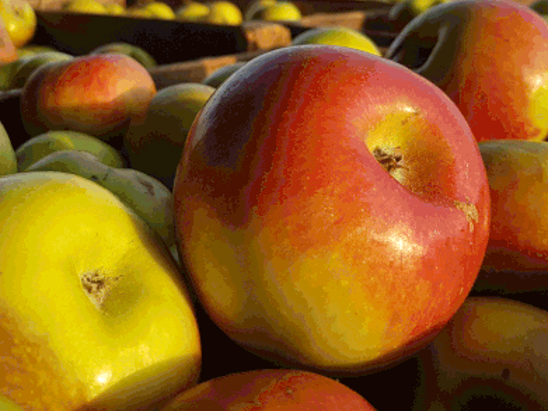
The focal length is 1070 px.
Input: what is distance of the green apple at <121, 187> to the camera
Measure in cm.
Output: Roughly 35.4 cm.
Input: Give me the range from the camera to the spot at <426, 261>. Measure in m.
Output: Approximately 0.258 m.
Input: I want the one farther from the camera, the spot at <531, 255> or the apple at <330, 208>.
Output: The spot at <531, 255>, I'd say.
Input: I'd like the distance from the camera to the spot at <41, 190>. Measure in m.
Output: It's about 0.270 m away.
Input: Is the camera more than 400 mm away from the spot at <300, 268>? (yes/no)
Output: no
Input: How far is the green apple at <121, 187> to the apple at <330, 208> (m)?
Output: I get 0.119 m.
